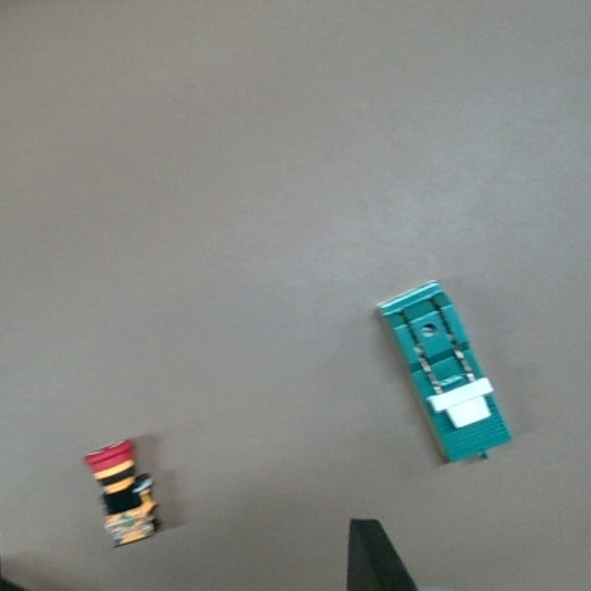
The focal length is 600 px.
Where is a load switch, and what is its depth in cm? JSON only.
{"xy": [449, 374], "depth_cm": 40.0}
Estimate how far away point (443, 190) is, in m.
0.431
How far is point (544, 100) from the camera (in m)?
0.417
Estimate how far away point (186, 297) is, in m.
0.471
